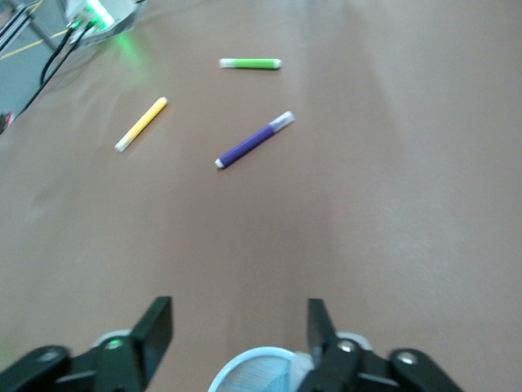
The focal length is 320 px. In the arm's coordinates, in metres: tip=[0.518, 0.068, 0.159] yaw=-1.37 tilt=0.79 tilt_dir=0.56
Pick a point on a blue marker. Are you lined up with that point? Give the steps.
Blue marker: at (285, 118)
Going straight down, the gripper lands at: (309, 356)
Error right in the picture ≈ -0.002 m
Error up in the picture ≈ 0.317 m
Picture right, in the arm's axes = (cos(yaw), sin(yaw)) = (cos(-1.37), sin(-1.37)) = (0.199, -0.980)
Picture up, in the arm's axes = (-sin(yaw), cos(yaw)) = (0.980, 0.199)
Move = error right × picture right + error up × picture up = -0.002 × (0.199, -0.980) + 0.317 × (0.980, 0.199) = (0.310, 0.065) m
Target = tip + move = (0.518, 0.068) + (0.310, 0.065) = (0.828, 0.133) m
Length of the move = √(0.310² + 0.065²) = 0.317 m
Lined up (within 0.02 m)? 0.317 ≥ 0.02, so no
